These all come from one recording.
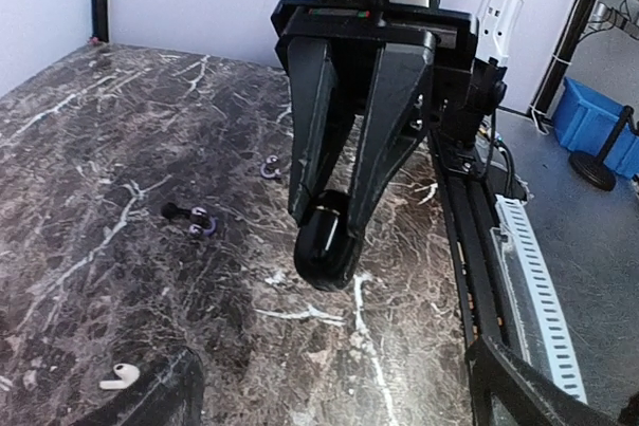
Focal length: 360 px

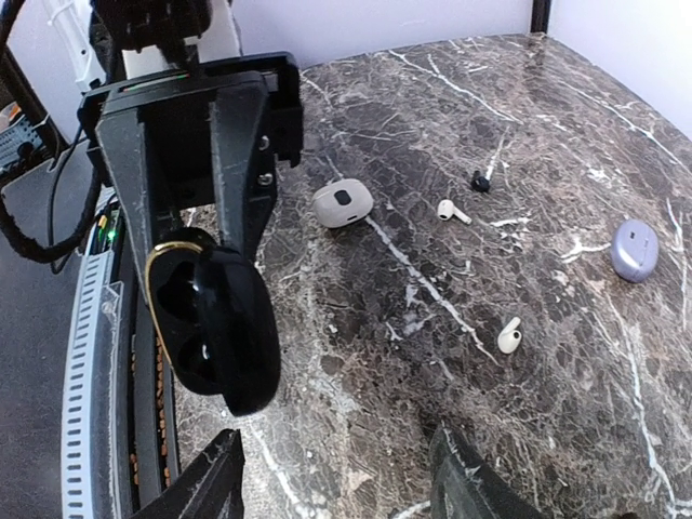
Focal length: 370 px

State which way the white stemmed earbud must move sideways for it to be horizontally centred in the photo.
Left

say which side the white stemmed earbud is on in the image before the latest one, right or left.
Left

